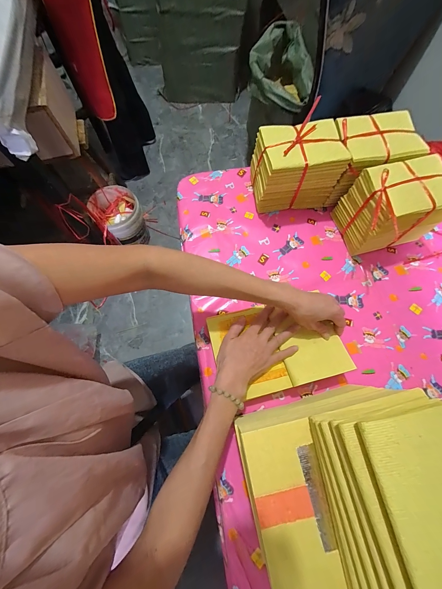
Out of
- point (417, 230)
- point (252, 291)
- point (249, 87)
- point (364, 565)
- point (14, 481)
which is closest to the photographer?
point (14, 481)

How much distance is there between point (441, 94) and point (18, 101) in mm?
1639

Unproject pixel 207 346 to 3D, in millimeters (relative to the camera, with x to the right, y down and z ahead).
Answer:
(-27, 104, 453)

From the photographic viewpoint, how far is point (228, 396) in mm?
338

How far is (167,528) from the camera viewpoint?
0.27 m

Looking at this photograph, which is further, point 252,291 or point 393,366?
point 393,366

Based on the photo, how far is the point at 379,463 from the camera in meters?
0.18

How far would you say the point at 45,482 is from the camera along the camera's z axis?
0.18 meters

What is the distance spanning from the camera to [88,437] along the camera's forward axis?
0.24 metres

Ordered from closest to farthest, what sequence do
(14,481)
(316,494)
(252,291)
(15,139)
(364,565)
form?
(14,481) → (364,565) → (316,494) → (252,291) → (15,139)

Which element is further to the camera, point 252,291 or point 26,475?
point 252,291

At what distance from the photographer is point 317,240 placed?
20.93 inches

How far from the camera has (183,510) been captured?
27.8cm

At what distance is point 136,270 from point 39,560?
255mm

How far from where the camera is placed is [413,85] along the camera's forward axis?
3.127 ft

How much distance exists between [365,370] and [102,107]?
1.80 meters

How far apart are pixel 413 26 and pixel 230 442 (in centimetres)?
138.2

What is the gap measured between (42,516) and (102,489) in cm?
7.0

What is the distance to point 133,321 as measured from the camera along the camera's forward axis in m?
1.24

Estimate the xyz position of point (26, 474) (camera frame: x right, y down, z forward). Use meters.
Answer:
(-0.143, 0.133, 0.167)

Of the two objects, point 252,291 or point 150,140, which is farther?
point 150,140

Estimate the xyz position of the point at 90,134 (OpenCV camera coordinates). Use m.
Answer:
(-0.943, -1.164, 1.647)

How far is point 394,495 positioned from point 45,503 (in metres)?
0.27
